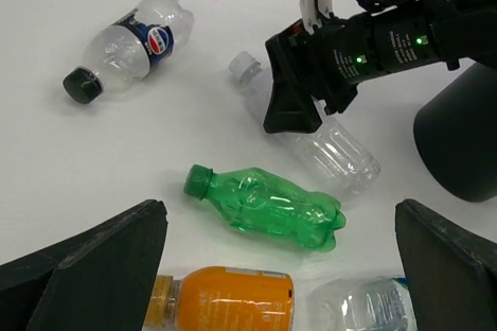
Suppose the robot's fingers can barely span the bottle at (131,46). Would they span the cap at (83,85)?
yes
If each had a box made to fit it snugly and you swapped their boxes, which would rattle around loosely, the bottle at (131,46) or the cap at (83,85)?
the cap
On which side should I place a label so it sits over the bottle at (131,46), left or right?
left
